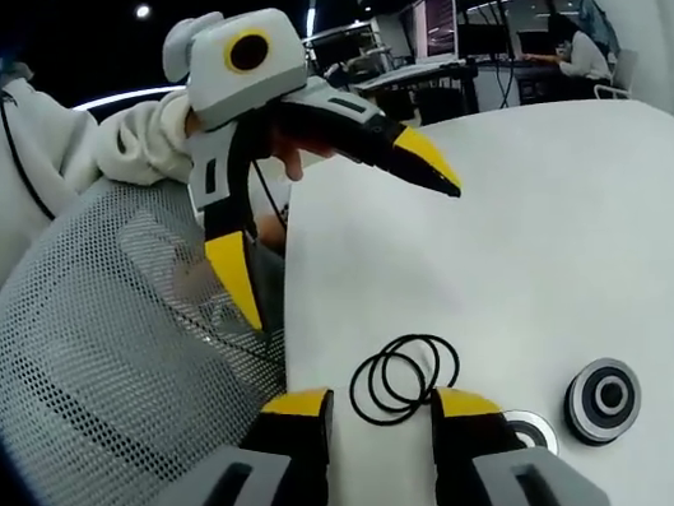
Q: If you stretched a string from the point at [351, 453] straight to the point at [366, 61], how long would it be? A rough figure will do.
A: 411 cm.
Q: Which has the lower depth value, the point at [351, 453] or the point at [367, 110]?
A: The point at [351, 453].
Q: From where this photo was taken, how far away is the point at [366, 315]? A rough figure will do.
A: 18 cm.
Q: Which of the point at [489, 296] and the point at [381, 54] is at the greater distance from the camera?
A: The point at [381, 54].
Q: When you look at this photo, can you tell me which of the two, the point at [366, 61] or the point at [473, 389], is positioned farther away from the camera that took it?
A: The point at [366, 61].
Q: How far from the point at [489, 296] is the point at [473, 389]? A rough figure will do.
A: 6 cm.
